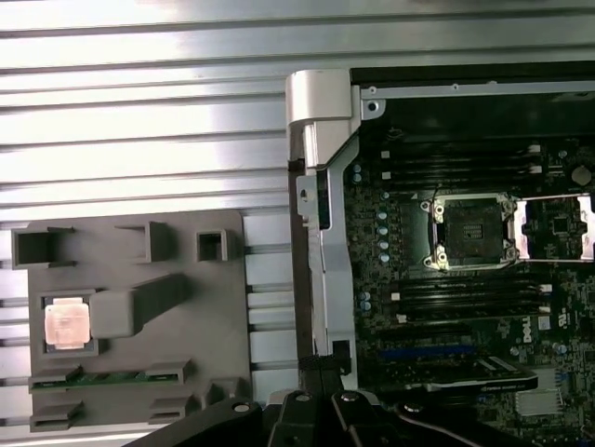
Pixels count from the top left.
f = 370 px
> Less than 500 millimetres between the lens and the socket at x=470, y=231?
Yes
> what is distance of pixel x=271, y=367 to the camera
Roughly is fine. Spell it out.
Three hundred seventy-seven millimetres
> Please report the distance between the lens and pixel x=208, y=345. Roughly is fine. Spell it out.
Three hundred seventy-one millimetres
